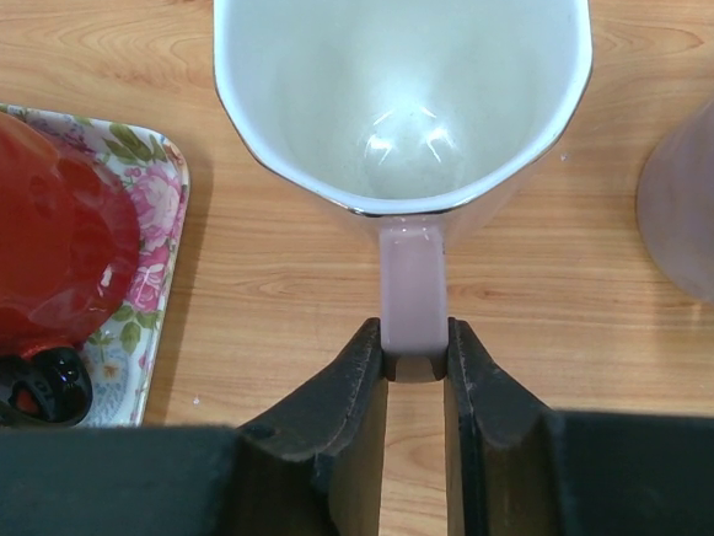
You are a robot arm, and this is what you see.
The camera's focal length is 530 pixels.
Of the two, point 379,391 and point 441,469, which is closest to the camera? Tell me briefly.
Should be point 379,391.
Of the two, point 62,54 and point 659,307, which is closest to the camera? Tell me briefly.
Should be point 659,307.
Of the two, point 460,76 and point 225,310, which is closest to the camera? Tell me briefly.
Should be point 460,76.
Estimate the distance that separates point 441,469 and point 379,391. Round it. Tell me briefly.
Straight line: 12 centimetres.
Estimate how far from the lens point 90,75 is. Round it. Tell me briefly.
Approximately 24 centimetres.
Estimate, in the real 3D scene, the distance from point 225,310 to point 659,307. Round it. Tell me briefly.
It's about 18 centimetres.
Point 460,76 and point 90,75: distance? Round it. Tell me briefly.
Roughly 17 centimetres.
